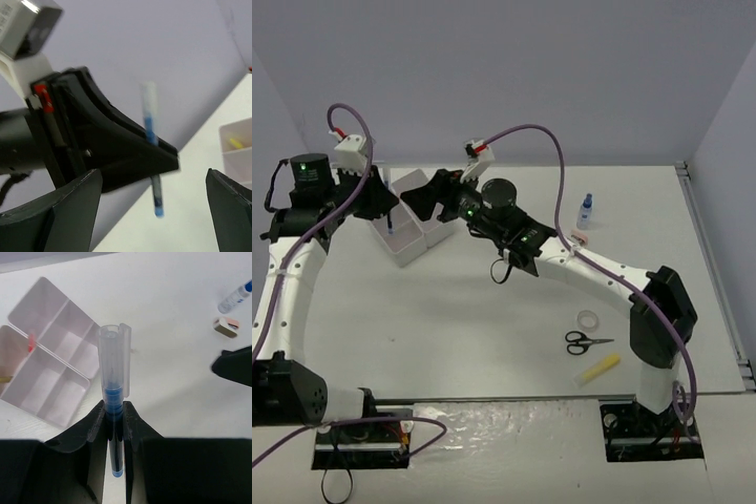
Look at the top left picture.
Q1. Could you tell me how far to the left or right the pen near (149, 126) is from the fingers (inches)? Just the number. Use signs: + is left.
A1. 0.1

Q2. If the hand keeps moving straight where it points, how far until the fingertips are level with the pen near (149, 126) (inches)? Just the number.
A2. 2.3

